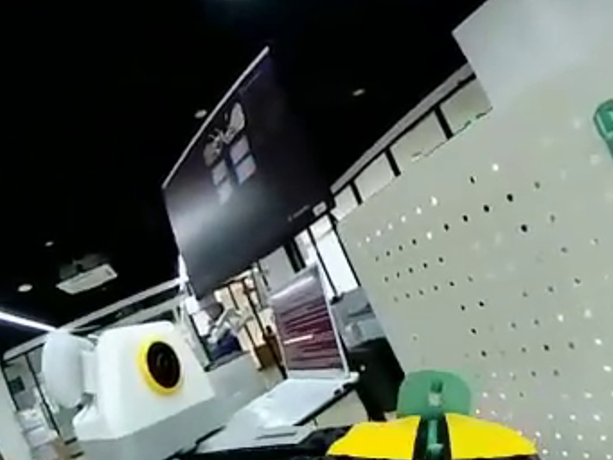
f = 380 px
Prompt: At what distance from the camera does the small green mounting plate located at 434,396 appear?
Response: That's 11.4 cm.

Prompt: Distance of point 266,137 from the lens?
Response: 72.1 cm or so.

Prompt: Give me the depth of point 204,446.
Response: Maybe 16.3 cm.

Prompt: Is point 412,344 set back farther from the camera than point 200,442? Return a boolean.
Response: true

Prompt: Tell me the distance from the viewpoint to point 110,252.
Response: About 486.5 cm from the camera.

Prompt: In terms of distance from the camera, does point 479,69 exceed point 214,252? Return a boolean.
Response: true

